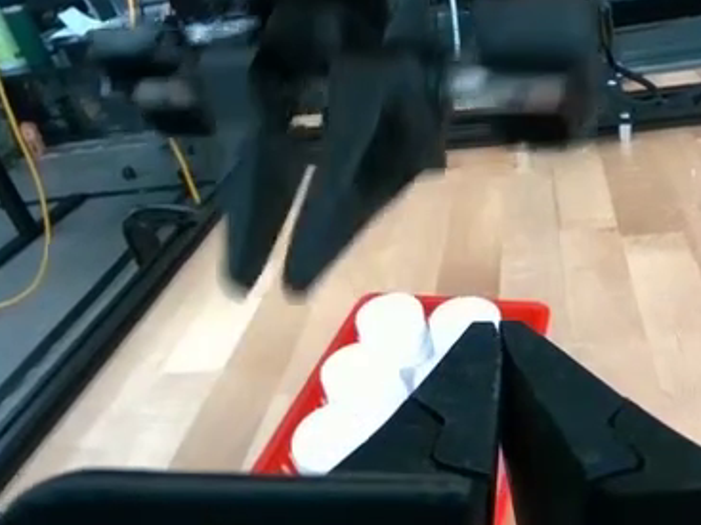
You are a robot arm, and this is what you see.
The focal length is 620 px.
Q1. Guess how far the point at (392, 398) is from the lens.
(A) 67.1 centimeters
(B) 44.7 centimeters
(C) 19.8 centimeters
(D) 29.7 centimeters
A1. D

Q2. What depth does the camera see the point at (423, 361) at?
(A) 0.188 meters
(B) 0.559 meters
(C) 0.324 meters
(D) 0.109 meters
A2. C

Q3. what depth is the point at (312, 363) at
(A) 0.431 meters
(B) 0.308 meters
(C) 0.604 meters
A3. A

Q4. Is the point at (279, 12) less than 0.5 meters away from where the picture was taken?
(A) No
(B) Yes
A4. B

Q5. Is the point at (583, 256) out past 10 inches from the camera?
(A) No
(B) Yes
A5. B

